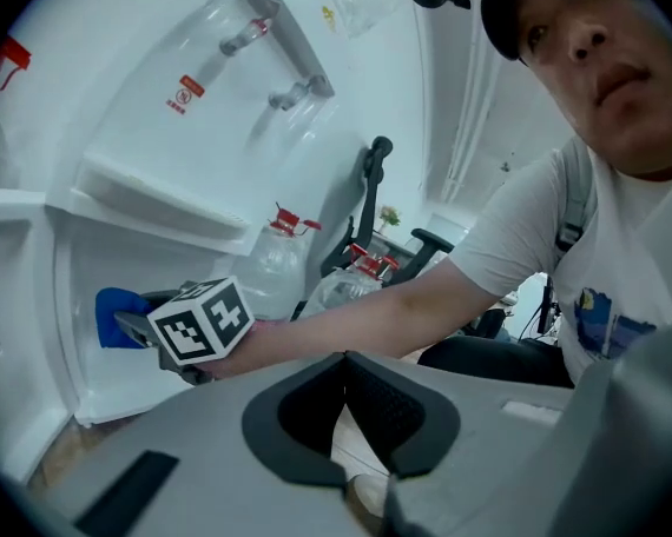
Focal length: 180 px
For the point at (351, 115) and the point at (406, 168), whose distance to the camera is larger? the point at (406, 168)
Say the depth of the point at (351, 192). ~105 centimetres
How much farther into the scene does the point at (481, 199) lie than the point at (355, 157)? ~211 centimetres
